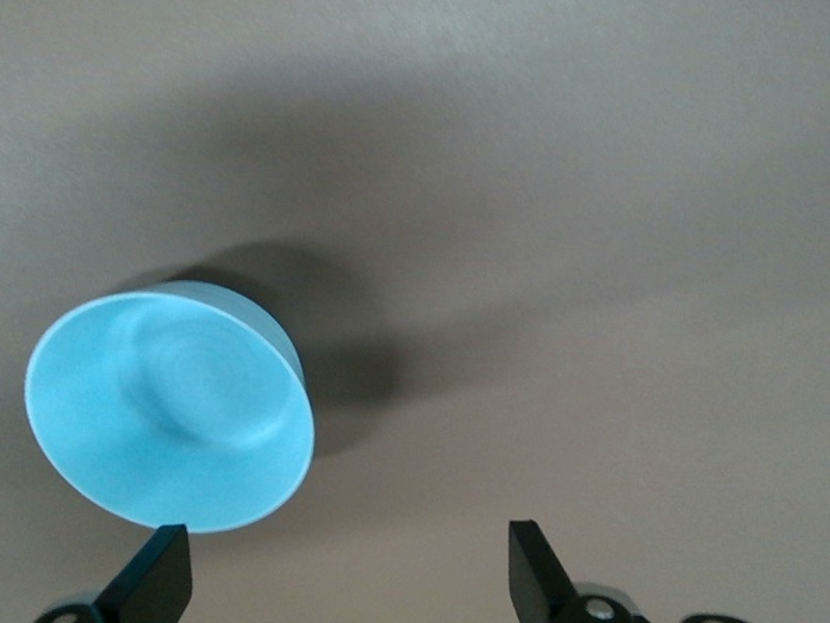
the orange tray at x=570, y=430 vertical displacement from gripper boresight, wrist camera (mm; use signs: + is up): no orange tray visible
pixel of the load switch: not in this picture
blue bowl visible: yes
